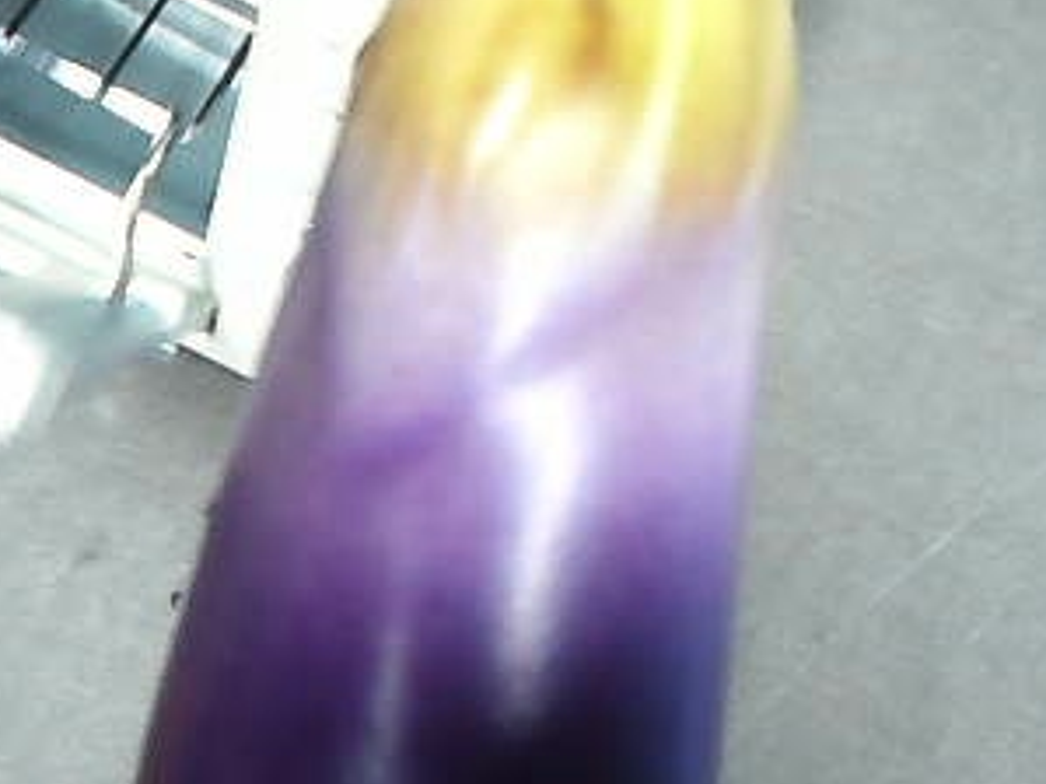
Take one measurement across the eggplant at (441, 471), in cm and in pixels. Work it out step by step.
True size: about 3.0 cm
Edges: (237, 451), (742, 501)
Size in pixels = sqrt((742 - 237)^2 + (501 - 451)^2) = 507 px
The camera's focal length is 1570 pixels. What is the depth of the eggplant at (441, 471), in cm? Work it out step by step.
Distance = focal length * true size / size in pixels = 1570 * 3.0 / 507 = 9.3 cm
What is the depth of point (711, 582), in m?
0.09
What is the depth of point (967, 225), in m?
0.52
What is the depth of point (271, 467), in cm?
9.3
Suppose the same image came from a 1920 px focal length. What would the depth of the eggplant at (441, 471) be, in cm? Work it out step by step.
Distance = focal length * true size / size in pixels = 1920 * 3.0 / 507 = 11.4 cm
